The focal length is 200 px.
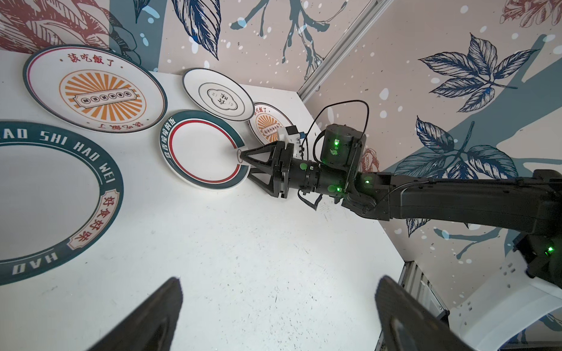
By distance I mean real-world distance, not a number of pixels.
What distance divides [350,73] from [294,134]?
46.6cm

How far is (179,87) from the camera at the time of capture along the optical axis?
1.489ft

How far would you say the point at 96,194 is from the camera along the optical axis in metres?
0.267

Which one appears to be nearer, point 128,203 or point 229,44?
point 128,203

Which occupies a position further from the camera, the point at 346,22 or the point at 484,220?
the point at 346,22

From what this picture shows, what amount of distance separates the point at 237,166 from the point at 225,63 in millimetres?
295

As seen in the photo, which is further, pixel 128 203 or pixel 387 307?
pixel 128 203

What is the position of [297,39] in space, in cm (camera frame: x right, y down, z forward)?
(5.1, -39.2, 61.7)

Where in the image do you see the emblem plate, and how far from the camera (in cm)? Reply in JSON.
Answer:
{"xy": [218, 93], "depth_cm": 51.2}

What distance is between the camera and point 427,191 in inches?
11.75

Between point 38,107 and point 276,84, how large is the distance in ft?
1.996

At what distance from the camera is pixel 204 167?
39.3cm

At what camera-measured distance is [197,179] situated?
1.198 ft

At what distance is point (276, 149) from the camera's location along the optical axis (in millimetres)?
378

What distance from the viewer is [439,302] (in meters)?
0.692

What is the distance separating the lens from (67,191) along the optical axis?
251mm

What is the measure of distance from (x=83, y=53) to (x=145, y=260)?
348 millimetres

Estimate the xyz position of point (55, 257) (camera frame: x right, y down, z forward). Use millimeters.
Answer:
(-240, 81, 215)
